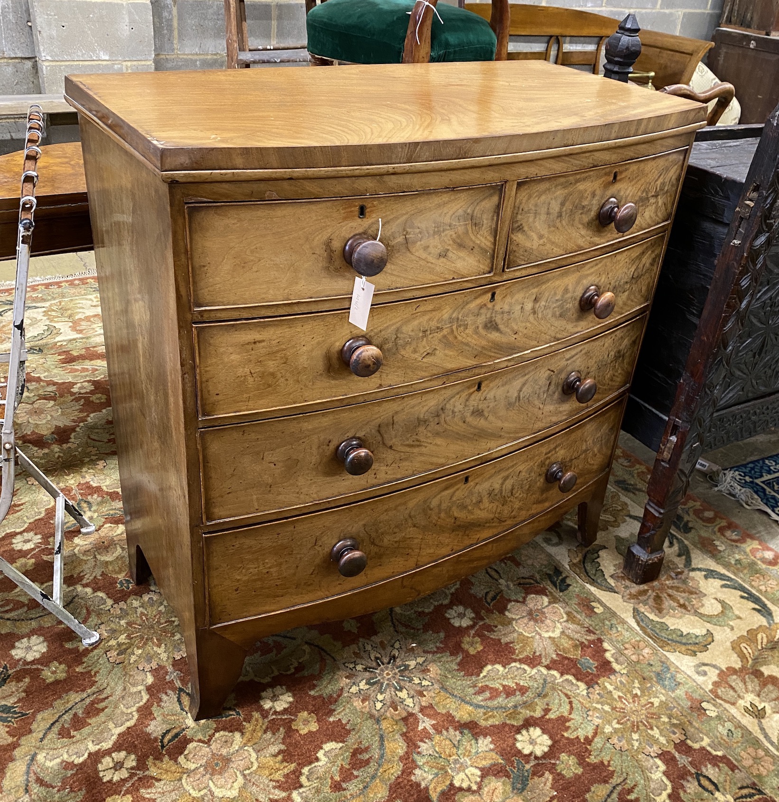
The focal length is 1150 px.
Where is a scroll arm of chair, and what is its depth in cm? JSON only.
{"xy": [706, 97], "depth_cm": 258.1}
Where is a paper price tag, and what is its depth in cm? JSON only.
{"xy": [361, 302], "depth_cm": 180.6}
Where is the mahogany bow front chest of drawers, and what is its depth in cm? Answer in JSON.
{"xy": [442, 345], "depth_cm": 195.5}
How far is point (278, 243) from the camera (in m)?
1.712
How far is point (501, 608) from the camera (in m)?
2.455
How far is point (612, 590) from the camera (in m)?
2.543
